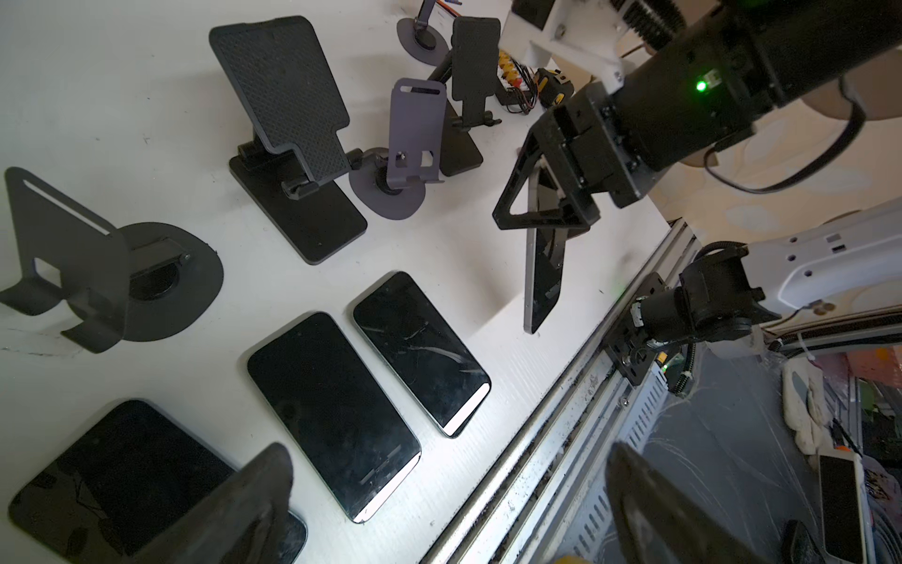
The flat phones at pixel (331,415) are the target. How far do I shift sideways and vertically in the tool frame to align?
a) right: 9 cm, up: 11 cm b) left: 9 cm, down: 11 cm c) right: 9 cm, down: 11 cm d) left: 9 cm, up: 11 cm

b

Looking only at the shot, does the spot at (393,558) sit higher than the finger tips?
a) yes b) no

b

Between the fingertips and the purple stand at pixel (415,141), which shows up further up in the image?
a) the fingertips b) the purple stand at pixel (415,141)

b

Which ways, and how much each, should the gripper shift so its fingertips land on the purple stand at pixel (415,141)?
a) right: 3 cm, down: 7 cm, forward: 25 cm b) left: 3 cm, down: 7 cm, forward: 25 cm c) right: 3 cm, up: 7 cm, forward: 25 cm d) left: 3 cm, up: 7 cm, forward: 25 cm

d

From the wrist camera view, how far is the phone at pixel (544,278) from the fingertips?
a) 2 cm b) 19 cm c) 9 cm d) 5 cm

b

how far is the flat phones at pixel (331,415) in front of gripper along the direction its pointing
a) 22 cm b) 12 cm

b

